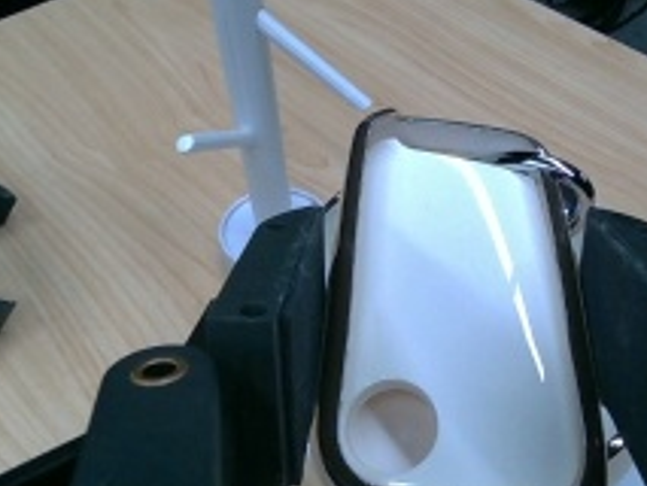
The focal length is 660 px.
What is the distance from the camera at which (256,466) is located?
0.079m

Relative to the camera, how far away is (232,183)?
392 mm

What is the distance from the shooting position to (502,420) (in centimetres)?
8.8

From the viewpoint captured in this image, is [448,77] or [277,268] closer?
[277,268]

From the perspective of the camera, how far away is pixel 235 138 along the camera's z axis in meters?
0.276

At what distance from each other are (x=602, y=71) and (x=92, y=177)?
33.7 centimetres

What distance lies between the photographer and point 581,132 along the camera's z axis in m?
0.399

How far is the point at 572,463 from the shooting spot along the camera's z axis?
8.4cm

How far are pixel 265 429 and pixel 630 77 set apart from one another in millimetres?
436

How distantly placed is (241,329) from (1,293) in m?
0.318

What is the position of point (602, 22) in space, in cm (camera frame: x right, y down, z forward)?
(69.7, -55.1, 157.5)

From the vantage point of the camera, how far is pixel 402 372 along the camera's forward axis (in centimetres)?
9.3

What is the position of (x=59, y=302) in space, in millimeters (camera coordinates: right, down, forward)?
(-130, 30, 346)

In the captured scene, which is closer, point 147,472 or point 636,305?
point 147,472

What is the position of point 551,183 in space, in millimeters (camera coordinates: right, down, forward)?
(41, -11, 116)

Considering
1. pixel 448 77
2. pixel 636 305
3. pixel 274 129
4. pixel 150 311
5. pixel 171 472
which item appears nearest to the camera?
pixel 171 472

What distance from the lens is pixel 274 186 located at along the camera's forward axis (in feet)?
1.030

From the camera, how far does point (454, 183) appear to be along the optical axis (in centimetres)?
11.7

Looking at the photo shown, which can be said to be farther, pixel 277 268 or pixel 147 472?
pixel 277 268

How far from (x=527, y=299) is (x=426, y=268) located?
0.016 m

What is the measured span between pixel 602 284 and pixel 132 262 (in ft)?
0.987

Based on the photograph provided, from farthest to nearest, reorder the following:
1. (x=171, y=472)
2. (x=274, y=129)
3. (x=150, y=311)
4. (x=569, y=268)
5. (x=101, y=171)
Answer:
(x=101, y=171), (x=150, y=311), (x=274, y=129), (x=569, y=268), (x=171, y=472)

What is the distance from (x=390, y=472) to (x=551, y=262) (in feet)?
0.138
